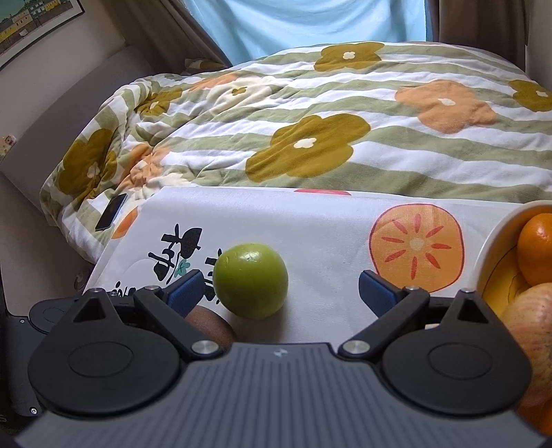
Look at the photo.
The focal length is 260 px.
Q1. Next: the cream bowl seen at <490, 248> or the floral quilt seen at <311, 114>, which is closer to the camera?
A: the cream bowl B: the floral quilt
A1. A

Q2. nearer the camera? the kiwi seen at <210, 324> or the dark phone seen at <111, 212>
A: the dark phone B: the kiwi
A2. B

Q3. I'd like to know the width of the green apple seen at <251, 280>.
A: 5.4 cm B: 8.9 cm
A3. A

